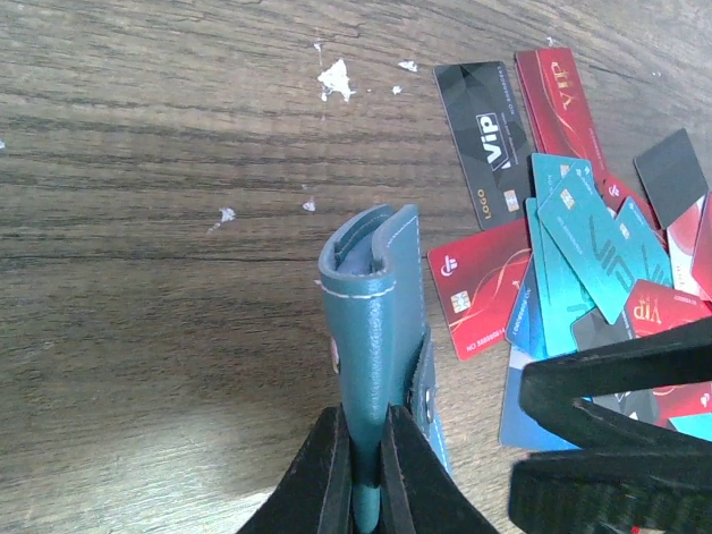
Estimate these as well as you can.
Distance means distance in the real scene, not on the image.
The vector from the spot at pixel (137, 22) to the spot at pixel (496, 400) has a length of twenty-two centimetres.
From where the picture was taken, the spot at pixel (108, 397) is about fourteen centimetres away.
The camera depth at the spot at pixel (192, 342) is fifteen centimetres.
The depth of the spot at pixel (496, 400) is twenty-one centimetres.
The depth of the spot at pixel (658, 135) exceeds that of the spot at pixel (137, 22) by sixteen centimetres.
